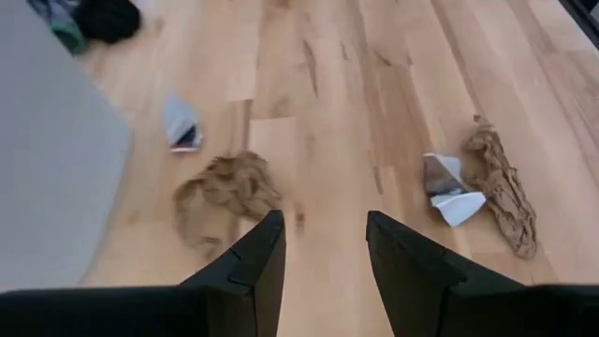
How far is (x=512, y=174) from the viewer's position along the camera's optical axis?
23.9 centimetres

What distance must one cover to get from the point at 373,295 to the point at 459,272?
0.170 metres

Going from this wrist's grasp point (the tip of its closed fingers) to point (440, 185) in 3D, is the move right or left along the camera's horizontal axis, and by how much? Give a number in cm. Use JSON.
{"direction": "right", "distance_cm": 10.3}

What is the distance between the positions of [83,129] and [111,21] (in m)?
0.254

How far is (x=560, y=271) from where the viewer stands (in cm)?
21.1

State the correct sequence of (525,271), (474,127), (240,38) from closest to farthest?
1. (525,271)
2. (474,127)
3. (240,38)

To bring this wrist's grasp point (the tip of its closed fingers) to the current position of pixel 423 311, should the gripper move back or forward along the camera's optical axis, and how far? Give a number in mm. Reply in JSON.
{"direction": "back", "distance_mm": 43}

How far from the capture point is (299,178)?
274mm

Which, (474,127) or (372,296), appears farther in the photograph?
(474,127)

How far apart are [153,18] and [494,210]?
0.497 meters

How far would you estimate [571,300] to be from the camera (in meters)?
0.036

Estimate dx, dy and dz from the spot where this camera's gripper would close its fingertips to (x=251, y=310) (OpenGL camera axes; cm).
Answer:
(-2.0, -0.7, 5.2)

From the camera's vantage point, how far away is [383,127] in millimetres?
292

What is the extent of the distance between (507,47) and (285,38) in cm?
25.2

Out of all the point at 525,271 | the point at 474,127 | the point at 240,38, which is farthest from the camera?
the point at 240,38

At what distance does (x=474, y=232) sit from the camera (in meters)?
0.231

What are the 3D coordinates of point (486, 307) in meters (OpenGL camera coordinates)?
(0.030, -0.022, -0.048)

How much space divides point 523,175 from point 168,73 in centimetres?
39.3

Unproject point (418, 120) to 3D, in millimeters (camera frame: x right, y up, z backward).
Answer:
(112, 49, -291)

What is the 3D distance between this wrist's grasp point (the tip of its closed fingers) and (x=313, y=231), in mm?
141

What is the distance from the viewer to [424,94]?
1.006 ft

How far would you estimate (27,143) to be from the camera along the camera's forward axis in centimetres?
20.4

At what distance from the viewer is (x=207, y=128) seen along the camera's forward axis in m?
0.319

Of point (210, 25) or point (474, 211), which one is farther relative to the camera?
point (210, 25)

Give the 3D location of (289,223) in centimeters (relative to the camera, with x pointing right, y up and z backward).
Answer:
(-1.0, -4.3, -25.4)

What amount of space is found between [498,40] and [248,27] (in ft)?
0.987

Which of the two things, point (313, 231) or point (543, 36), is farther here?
point (543, 36)
